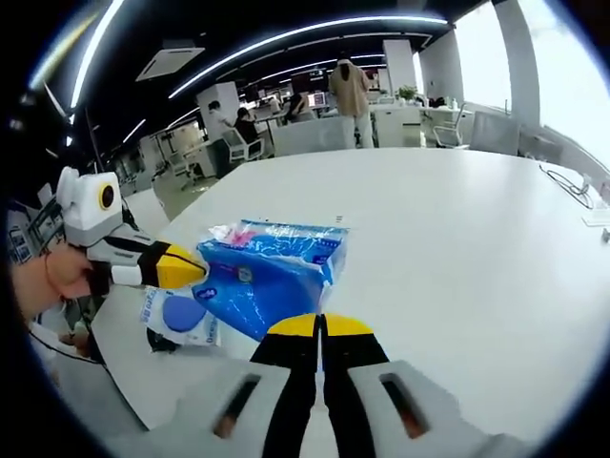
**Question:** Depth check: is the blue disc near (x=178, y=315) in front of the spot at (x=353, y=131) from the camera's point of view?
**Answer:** yes

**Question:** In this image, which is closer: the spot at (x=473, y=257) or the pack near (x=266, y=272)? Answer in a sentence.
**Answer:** Comparing how far the spot at (x=473, y=257) and the pack near (x=266, y=272) are from the camera, the nearer is the pack near (x=266, y=272).

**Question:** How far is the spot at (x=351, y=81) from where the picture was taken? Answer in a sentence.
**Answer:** From the viewpoint of this photo, the spot at (x=351, y=81) is 2.011 m away.

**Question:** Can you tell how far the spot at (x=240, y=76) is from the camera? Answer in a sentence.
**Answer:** The range from the camera to the spot at (x=240, y=76) is 4.449 m.

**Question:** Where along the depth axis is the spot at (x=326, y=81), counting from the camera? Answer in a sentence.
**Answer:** Seen from the camera, the spot at (x=326, y=81) lies at a depth of 2.668 m.

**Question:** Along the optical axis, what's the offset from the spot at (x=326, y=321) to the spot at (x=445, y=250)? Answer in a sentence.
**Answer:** The additional distance from the camera to the spot at (x=445, y=250), beyond the spot at (x=326, y=321), is 0.235 m.

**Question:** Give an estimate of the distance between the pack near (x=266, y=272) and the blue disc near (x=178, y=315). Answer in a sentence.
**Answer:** From the pack near (x=266, y=272) to the blue disc near (x=178, y=315) it is 0.285 m.

